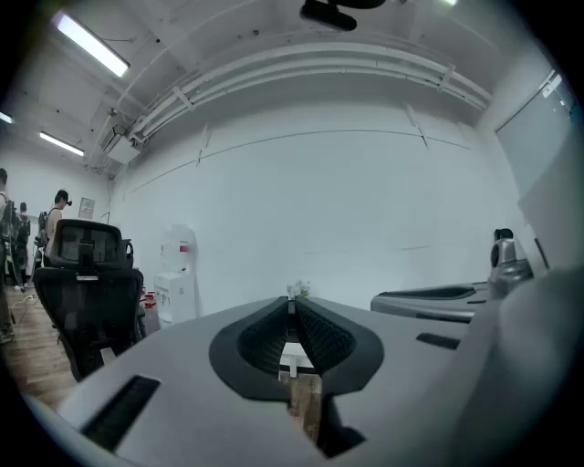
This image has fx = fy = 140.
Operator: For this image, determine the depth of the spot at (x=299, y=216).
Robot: From the viewpoint of this photo, the spot at (x=299, y=216) is 101.0 centimetres away.
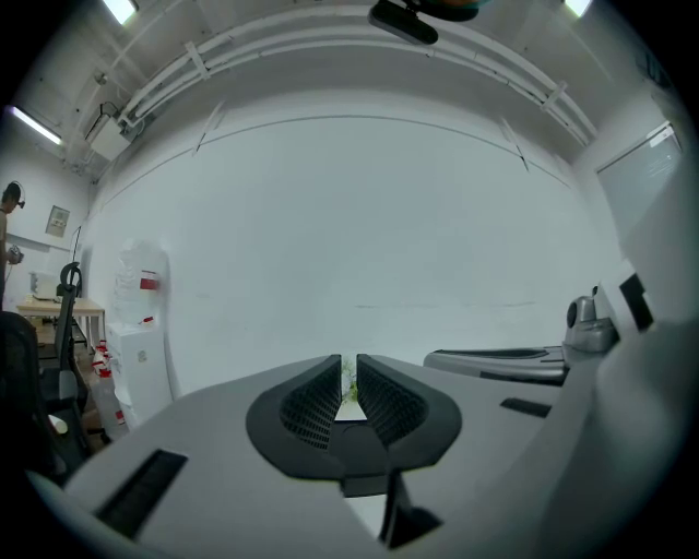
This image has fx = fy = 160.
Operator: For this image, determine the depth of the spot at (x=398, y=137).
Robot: From the viewpoint of this photo, the spot at (x=398, y=137) is 69.7 centimetres away.
